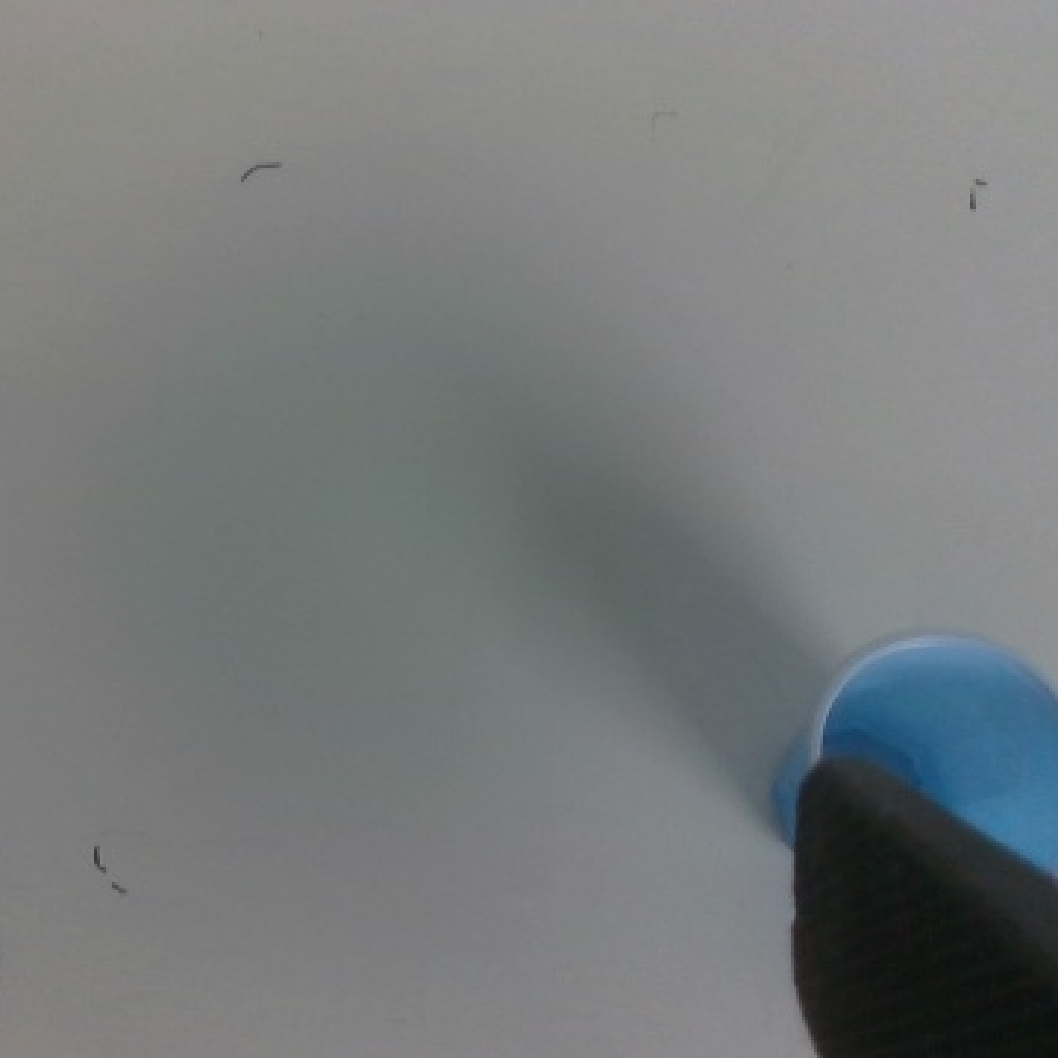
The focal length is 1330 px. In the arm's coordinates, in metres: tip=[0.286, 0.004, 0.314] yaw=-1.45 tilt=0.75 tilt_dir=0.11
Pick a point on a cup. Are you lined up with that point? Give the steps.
Cup: pixel (962, 745)
Where the gripper would land if lowered vertically: (394, 990)
Gap right in the picture ≈ 0.157 m
Gap up in the picture ≈ 0.055 m
Picture right, in the arm's axes = (cos(yaw), sin(yaw)) = (cos(-1.45), sin(-1.45)) = (0.121, -0.993)
Picture up, in the arm's axes = (-sin(yaw), cos(yaw)) = (0.993, 0.121)
Move = gap right × picture right + gap up × picture up = 0.157 × (0.121, -0.993) + 0.055 × (0.993, 0.121) = (0.074, -0.149) m
Goal = tip + move = (0.286, 0.004) + (0.074, -0.149) = (0.360, -0.145) m
Length of the move = √(0.074² + (-0.149)²) = 0.166 m
Lined up (within 0.02 m)? 0.166 ≥ 0.02, so no
